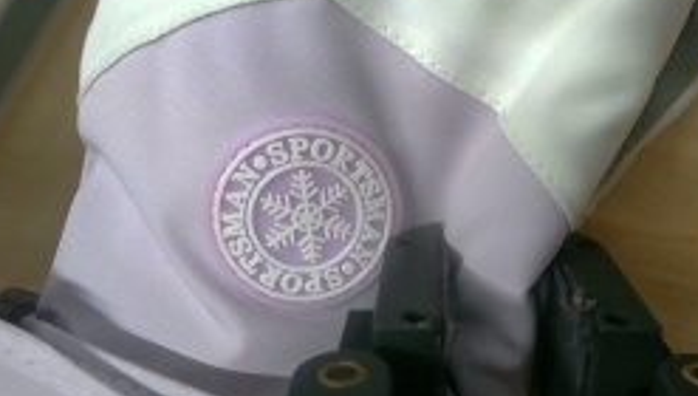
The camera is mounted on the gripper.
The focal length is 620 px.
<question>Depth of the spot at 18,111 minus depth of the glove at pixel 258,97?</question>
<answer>~5.4 in</answer>
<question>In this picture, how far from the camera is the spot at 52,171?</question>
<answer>~9.5 in</answer>
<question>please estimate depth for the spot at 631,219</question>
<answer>~6.7 in</answer>
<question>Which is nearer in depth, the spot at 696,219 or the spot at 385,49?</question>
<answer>the spot at 385,49</answer>
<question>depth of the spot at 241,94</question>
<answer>~3.5 in</answer>
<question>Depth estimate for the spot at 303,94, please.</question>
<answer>~3.5 in</answer>
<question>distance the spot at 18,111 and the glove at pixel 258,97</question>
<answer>~6.7 in</answer>
